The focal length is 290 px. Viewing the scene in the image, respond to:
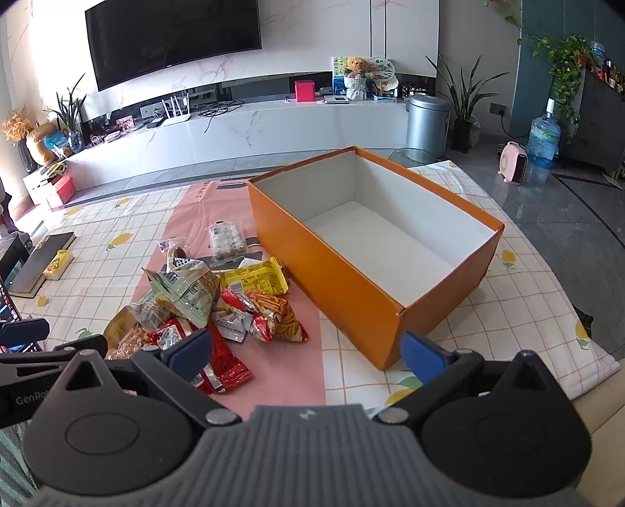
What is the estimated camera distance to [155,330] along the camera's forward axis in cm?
33.8

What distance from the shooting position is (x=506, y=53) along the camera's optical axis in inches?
55.49

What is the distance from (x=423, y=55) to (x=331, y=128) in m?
0.888

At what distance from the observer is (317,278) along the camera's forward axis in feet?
1.118

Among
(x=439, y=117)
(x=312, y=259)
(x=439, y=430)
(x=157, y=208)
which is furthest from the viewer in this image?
(x=439, y=117)

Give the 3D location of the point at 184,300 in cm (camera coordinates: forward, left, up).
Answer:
(31.7, 14.6, -4.4)

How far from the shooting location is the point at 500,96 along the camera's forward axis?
1.688 metres

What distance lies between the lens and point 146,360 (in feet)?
0.254

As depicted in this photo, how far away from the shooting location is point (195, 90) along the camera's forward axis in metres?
1.627

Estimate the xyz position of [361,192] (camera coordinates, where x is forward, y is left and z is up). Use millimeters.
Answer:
(539, -96, 134)

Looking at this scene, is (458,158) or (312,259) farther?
(458,158)

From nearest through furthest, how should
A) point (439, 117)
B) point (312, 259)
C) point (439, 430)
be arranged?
point (439, 430), point (312, 259), point (439, 117)

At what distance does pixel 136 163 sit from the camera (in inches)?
66.53

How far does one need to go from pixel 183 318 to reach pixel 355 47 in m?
1.925

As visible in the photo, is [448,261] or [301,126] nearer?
[448,261]

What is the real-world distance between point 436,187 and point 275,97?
1775mm

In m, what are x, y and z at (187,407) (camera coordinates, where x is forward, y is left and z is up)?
(0.058, 0.029, -0.034)

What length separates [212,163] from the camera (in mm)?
1742

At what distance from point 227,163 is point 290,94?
2.157ft

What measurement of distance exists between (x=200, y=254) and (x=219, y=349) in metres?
0.210

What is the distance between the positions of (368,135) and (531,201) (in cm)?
110.1

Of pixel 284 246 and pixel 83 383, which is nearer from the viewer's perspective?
pixel 83 383

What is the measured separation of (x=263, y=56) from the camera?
1.525 metres
